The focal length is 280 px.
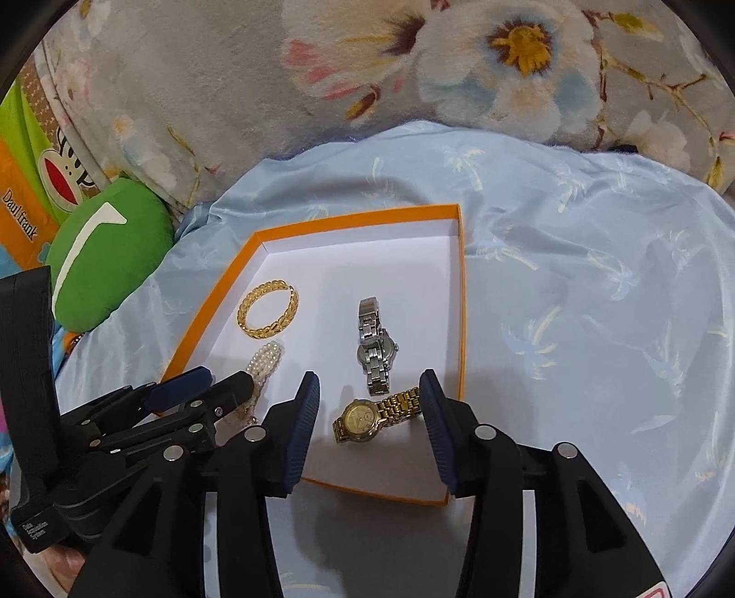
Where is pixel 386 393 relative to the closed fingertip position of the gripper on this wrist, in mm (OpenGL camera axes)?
(8, -11, -27)

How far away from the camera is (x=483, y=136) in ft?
0.74

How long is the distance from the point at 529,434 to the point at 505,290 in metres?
0.10

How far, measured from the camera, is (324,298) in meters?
0.22

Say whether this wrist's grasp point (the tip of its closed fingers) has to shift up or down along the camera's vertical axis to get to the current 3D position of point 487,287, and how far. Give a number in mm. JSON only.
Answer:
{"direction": "up", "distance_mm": 51}

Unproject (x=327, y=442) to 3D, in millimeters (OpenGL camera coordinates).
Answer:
(-24, -75, -147)

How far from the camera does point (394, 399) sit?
14.5cm

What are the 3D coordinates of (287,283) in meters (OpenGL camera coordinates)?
(-0.073, 0.023, -0.249)

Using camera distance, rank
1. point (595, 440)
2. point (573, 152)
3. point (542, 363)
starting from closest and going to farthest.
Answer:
point (595, 440), point (542, 363), point (573, 152)

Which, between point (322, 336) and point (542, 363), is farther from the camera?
point (322, 336)

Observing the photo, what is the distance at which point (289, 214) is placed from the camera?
31.1 cm

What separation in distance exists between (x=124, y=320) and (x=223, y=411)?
12.86 inches

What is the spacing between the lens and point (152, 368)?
226 millimetres

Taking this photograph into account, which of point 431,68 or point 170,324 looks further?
point 170,324

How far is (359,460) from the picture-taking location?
0.444ft

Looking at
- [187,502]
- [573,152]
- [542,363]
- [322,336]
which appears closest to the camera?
[187,502]

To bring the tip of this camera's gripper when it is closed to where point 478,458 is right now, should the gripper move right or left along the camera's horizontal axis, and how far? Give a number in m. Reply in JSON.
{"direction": "right", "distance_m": 0.030}

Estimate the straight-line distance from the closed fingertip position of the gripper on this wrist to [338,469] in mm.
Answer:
52

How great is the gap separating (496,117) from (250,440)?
0.35 m

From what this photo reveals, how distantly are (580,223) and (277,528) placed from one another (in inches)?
11.69

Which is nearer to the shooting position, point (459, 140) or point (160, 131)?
point (459, 140)

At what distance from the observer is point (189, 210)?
1.453ft

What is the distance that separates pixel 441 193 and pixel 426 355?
14.7 centimetres

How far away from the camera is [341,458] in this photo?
13.8 cm

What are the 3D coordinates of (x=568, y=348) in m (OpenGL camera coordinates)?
(0.118, -0.024, -0.138)

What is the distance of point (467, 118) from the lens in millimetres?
259

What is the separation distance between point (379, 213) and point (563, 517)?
0.759 feet
